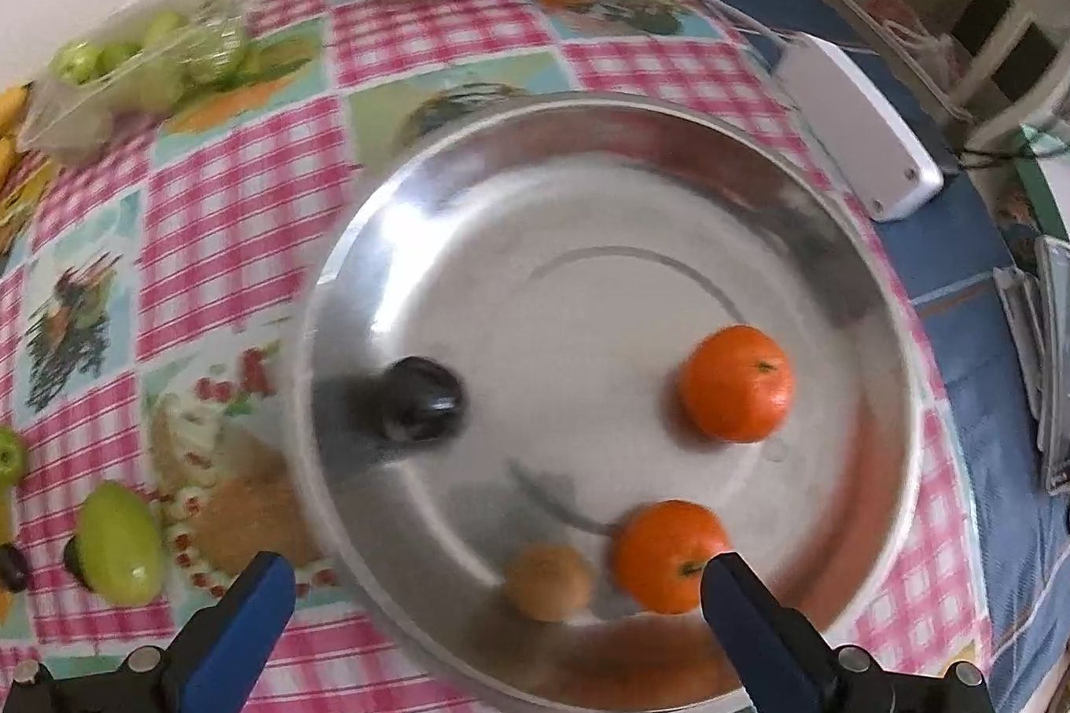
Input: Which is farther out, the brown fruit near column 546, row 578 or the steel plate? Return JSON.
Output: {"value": "steel plate"}
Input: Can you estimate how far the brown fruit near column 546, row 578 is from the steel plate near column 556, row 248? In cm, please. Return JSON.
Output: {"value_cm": 12.4}
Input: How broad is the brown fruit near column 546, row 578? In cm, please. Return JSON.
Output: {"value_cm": 2.6}
